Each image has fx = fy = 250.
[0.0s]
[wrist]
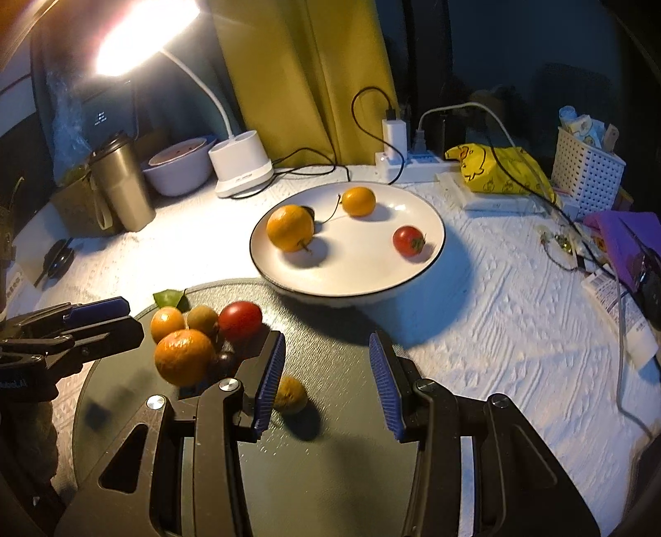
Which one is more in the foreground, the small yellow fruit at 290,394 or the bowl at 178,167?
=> small yellow fruit
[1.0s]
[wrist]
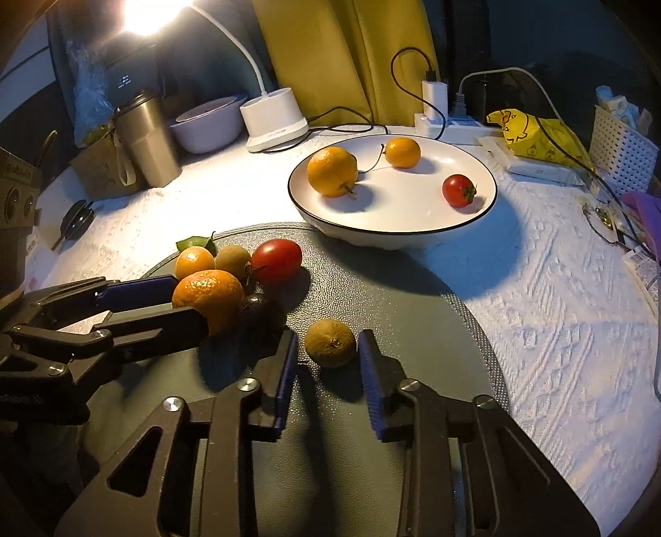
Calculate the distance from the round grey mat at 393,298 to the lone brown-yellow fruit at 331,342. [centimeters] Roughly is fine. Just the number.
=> 5
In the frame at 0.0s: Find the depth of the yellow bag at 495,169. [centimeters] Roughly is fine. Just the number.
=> 23
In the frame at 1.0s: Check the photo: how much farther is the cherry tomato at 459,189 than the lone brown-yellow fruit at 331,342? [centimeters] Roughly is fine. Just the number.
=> 6
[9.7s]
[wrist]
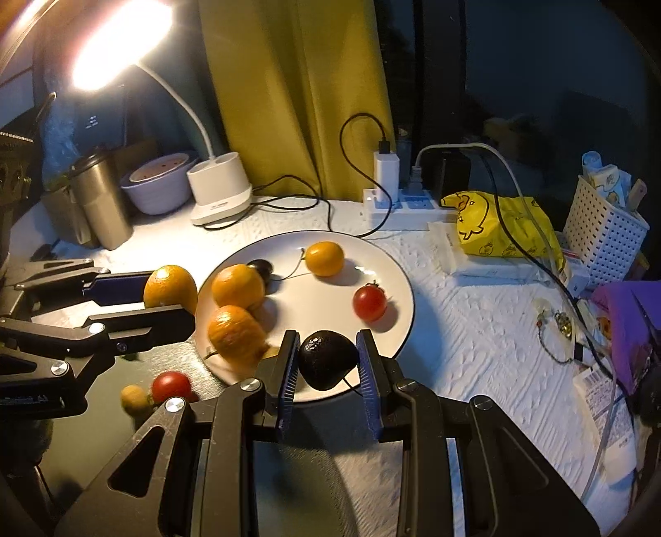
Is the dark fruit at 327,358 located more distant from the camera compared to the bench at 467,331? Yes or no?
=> no
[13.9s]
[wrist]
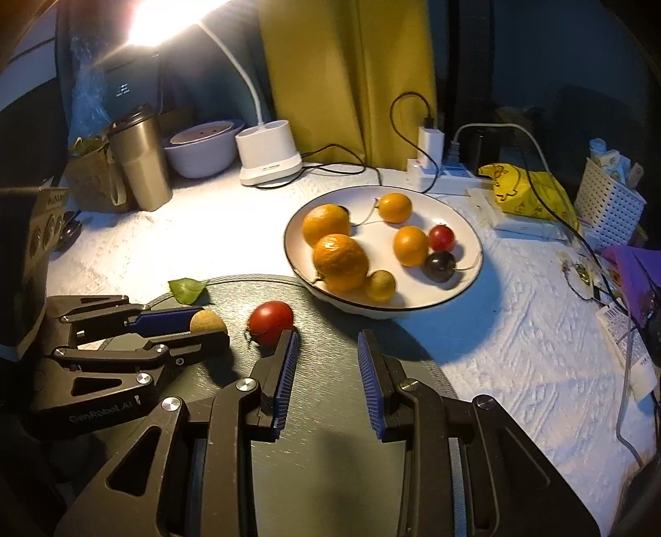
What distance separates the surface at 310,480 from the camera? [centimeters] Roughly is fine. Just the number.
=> 10
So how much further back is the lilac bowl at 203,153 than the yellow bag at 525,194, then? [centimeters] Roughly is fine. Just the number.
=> 12
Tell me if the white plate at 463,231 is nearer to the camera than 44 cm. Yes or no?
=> yes
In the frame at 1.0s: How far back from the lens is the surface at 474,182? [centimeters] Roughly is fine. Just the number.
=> 19
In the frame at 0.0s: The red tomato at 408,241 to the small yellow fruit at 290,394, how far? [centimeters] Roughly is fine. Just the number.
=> 15
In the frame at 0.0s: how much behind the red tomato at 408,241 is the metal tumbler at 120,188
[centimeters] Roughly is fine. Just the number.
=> 8
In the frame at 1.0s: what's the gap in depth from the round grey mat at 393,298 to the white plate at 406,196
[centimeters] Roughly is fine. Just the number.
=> 6
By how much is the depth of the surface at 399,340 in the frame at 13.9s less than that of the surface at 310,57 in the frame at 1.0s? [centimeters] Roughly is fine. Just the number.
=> 12
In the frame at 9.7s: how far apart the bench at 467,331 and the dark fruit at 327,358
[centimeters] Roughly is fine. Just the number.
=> 14
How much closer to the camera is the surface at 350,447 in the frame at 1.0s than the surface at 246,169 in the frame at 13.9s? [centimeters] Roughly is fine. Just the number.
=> 29
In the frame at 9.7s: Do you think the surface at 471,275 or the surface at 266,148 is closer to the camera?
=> surface at 471,275
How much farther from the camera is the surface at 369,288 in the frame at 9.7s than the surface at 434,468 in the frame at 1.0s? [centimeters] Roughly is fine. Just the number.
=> 15
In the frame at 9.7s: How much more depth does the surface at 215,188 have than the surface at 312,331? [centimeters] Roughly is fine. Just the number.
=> 16
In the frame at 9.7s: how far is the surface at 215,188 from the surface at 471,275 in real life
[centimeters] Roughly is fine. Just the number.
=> 36
